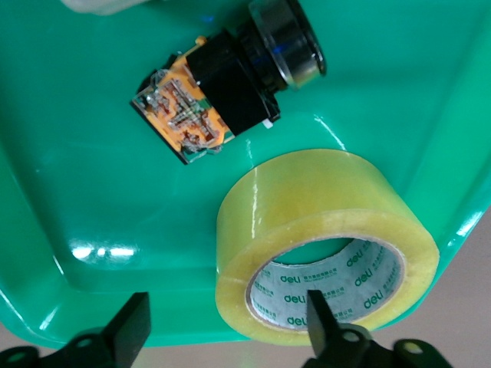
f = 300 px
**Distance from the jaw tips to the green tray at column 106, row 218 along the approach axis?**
0.7 cm

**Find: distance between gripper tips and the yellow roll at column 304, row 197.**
7.6 cm

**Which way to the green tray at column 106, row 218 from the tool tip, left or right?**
left

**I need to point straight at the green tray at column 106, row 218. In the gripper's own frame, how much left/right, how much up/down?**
left 7.0 cm and up 4.4 cm

